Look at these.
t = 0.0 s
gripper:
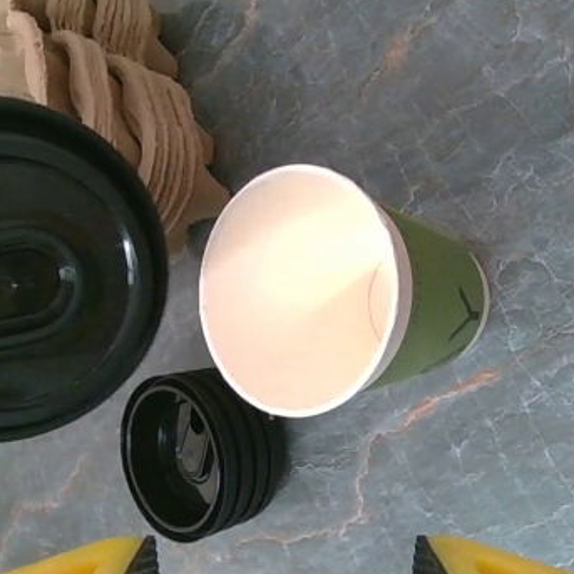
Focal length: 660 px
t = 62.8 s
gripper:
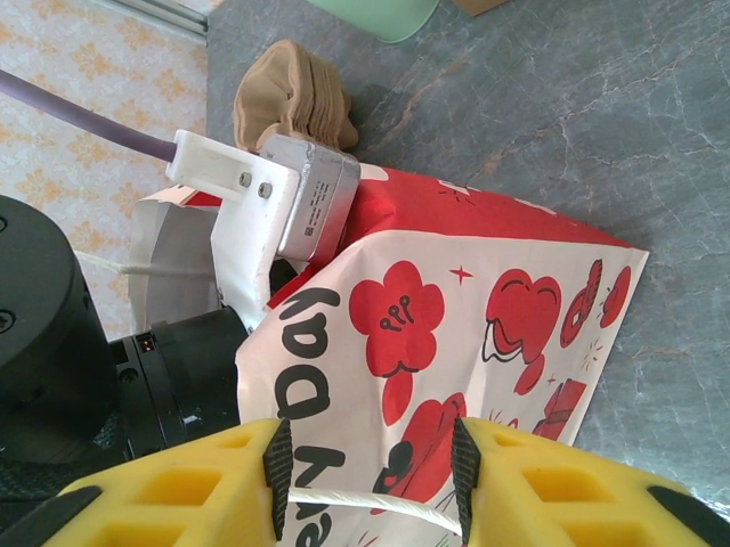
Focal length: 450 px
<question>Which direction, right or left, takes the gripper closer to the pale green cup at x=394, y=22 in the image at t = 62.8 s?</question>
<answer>right</answer>
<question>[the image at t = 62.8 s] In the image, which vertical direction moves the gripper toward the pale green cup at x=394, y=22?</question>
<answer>up</answer>
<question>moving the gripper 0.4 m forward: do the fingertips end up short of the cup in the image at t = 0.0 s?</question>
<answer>no</answer>
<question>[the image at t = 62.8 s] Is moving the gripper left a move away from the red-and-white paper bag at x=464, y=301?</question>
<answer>yes</answer>
